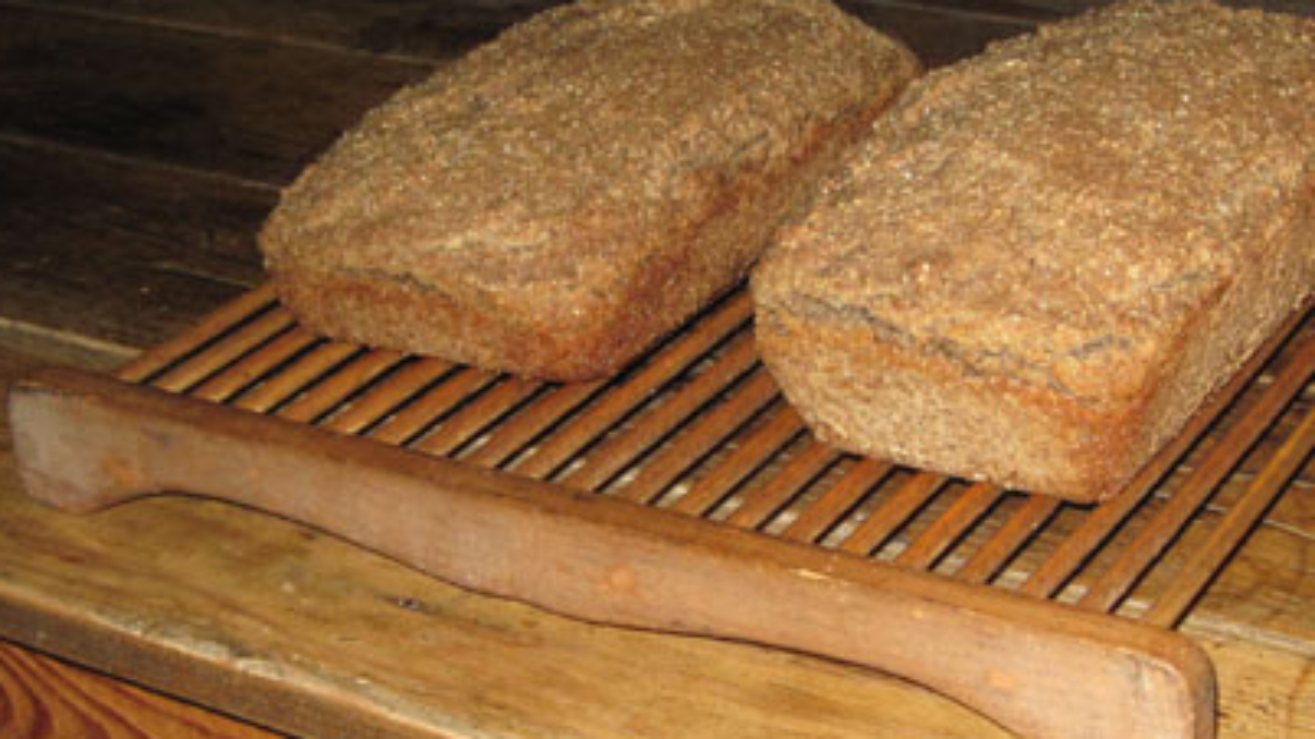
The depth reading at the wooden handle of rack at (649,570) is 83.3 centimeters.
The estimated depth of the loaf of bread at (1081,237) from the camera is 87.1 centimeters.
